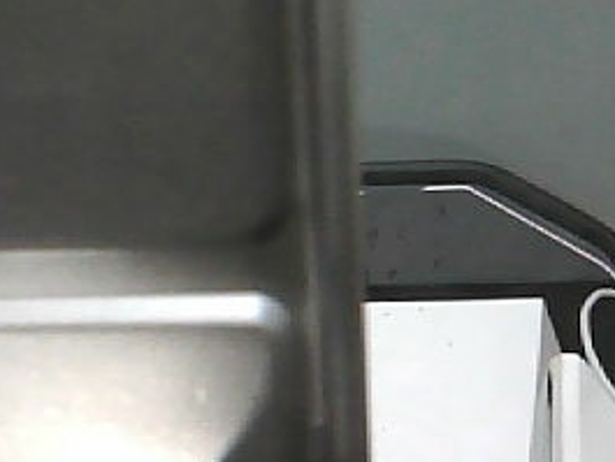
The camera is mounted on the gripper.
From the camera's viewpoint, the farther of pixel 574,19 and pixel 196,66 is pixel 574,19.
Pixel 145,316 appears at a camera distance of 12.8 cm.
The range from the camera to pixel 353,367 is 12.1 cm.
The distance from the camera to pixel 24,356 is 12.8 cm.
Pixel 574,19 and pixel 353,367 are 83.9 cm apart.
The estimated distance from pixel 145,316 to pixel 24,356 is 1.4 cm.
Taking depth into account, pixel 168,29 and pixel 8,439 are 5.1 cm apart.
